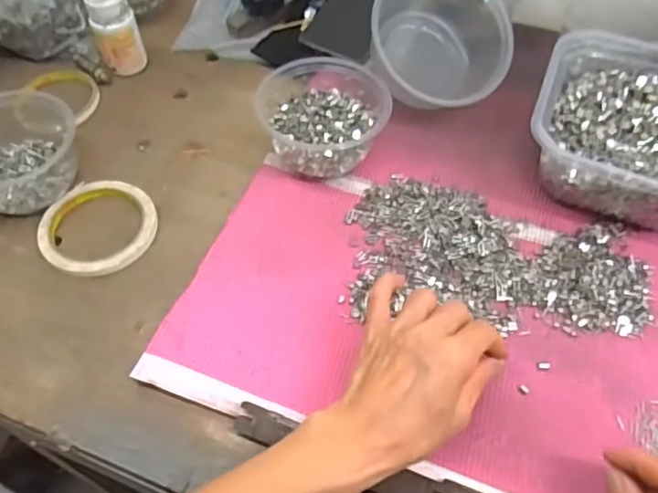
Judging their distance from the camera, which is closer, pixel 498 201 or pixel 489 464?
pixel 489 464

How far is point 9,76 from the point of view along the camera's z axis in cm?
62.7

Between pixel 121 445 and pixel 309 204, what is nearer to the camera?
pixel 121 445

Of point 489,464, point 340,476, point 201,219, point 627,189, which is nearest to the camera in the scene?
point 340,476

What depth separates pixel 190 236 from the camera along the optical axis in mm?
491

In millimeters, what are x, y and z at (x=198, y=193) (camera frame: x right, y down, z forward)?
(-119, -49, 521)

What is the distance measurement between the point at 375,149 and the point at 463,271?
149mm

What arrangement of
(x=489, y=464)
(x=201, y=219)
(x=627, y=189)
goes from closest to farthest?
(x=489, y=464), (x=627, y=189), (x=201, y=219)

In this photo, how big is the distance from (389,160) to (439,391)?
0.26 meters

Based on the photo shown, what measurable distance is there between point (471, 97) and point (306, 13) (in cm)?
23.2

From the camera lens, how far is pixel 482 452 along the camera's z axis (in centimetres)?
38.3

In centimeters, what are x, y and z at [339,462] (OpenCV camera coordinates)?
(0.6, 12.0, 31.7)

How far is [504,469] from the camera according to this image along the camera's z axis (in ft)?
1.24

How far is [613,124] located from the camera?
498mm

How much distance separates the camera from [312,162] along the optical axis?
1.661ft

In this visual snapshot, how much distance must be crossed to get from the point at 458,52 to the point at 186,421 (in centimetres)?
43.8

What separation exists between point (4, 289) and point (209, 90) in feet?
0.93

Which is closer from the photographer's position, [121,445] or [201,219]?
[121,445]

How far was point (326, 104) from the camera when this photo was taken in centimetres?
52.6

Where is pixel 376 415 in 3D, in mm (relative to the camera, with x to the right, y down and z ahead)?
(28, 98, 331)

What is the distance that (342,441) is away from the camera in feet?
1.06

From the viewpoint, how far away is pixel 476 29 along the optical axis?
22.35 inches

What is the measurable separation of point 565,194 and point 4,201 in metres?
0.48
